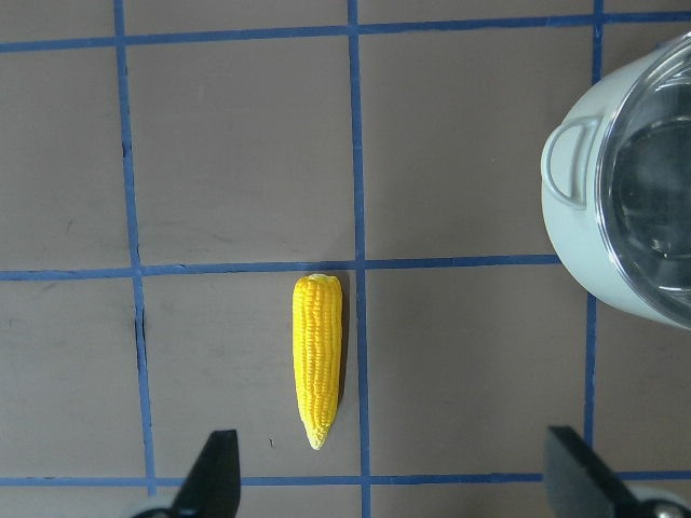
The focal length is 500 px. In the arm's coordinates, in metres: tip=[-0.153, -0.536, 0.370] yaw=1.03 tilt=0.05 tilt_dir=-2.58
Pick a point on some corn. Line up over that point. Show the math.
Corn: pixel (317, 362)
Going straight down, the gripper lands at: (376, 285)
Error right in the picture ≈ -0.058 m
Error up in the picture ≈ -0.070 m
Picture right, in the arm's axes = (cos(yaw), sin(yaw)) = (cos(1.03), sin(1.03)) = (0.515, 0.857)
Picture up, in the arm's axes = (-sin(yaw), cos(yaw)) = (-0.857, 0.515)
Move = error right * picture right + error up * picture up = -0.058 * (0.515, 0.857) + (-0.070) * (-0.857, 0.515) = (0.030, -0.086) m
Target = tip + move = (-0.153, -0.536) + (0.030, -0.086) = (-0.123, -0.622) m
Distance to move = sqrt(0.030^2 + (-0.086)^2) = 0.091 m
Lined up before moving (within 0.02 m)? 0.091 >= 0.02, so no
